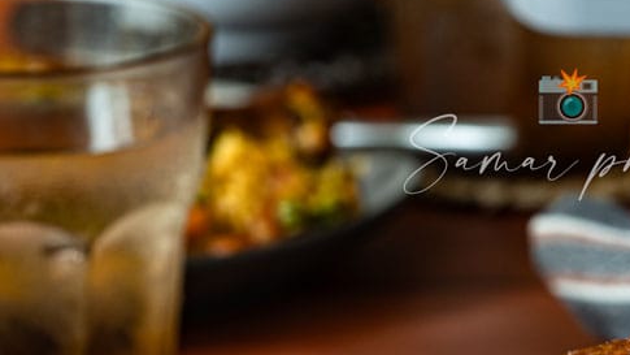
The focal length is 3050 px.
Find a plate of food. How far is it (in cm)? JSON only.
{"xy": [281, 194], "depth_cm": 105.5}
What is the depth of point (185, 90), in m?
0.90
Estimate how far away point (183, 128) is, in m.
0.91
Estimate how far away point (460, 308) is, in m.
1.07
